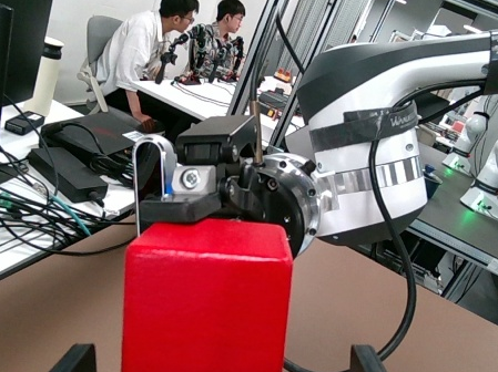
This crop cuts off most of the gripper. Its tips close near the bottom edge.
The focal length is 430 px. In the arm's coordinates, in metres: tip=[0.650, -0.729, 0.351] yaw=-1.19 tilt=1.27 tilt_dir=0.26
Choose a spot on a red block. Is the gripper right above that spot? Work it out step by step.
Red block: pixel (206, 309)
Where the gripper would land: below the picture
Error right in the picture ≈ -0.009 m
Error up in the picture ≈ 0.025 m
Picture right, in the arm's axes = (cos(yaw), sin(yaw)) = (cos(-1.19), sin(-1.19)) = (0.372, -0.928)
Picture up, in the arm's axes = (-sin(yaw), cos(yaw)) = (0.928, 0.372)
Move = error right × picture right + error up × picture up = -0.009 × (0.372, -0.928) + 0.025 × (0.928, 0.372) = (0.020, 0.018) m
Target = tip + move = (0.650, -0.729) + (0.020, 0.018) = (0.670, -0.711) m
Distance to move = √(0.020² + 0.018²) = 0.027 m
Lined up (within 0.02 m)? 0.027 ≥ 0.02, so no
